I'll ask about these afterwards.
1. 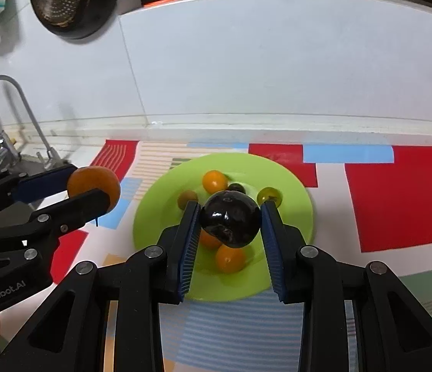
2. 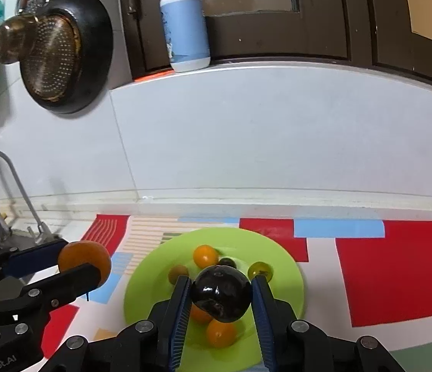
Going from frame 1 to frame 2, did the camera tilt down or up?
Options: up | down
up
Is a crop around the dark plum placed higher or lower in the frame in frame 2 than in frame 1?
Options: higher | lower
lower
